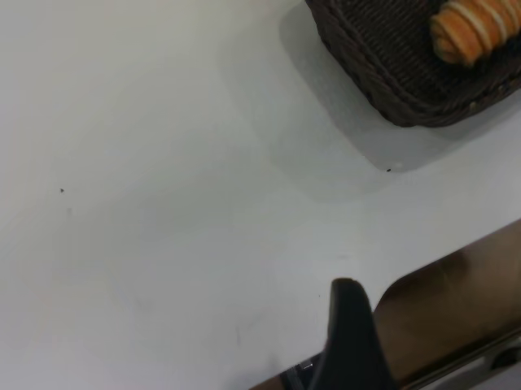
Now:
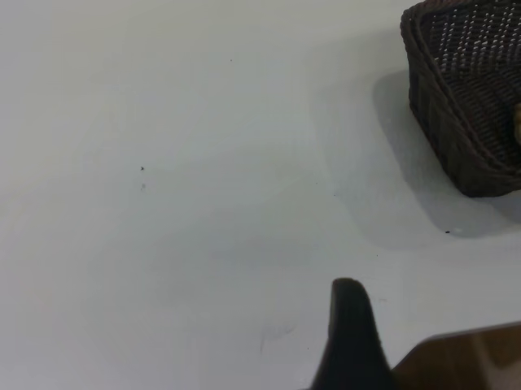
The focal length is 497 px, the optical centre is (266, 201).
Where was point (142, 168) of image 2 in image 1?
[62, 190]
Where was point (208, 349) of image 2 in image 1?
[189, 355]
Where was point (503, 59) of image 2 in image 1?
out of view
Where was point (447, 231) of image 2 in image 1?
[388, 170]
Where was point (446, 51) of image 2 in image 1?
out of view
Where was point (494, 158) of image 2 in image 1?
[417, 102]
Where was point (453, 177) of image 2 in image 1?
[381, 112]
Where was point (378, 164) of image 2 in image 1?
[305, 116]
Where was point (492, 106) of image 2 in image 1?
[406, 21]
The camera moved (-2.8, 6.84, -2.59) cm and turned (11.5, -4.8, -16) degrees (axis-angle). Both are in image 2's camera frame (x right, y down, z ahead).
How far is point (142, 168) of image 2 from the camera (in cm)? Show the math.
Match in image 1: (62, 190)
Lens distortion: small
Corrected for the turn = (62, 190) rotated by (-11.5, 4.8, 16) degrees = (105, 239)
Parallax in y = 239 - 168 = 71 px
Pixels from centre = 239 - 201 = 38 px
Depth = (focal length * move down - pixels from centre * move ahead) / parallax = (497 * 6.84 - 38 * (-2.59)) / 71 = (3399.48 - (-98.42)) / 71 = 3497.9 / 71 = 49.3 cm
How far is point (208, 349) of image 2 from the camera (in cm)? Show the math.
Match in image 1: (189, 355)
Lens distortion: small
Corrected for the turn = (189, 355) rotated by (-11.5, 4.8, 16) degrees = (170, 445)
Parallax in y = 445 - 349 = 96 px
Pixels from centre = 445 - 201 = 244 px
Depth = (focal length * move down - pixels from centre * move ahead) / parallax = (497 * 6.84 - 244 * (-2.59)) / 96 = (3399.48 - (-631.96)) / 96 = 4031.44 / 96 = 42.0 cm
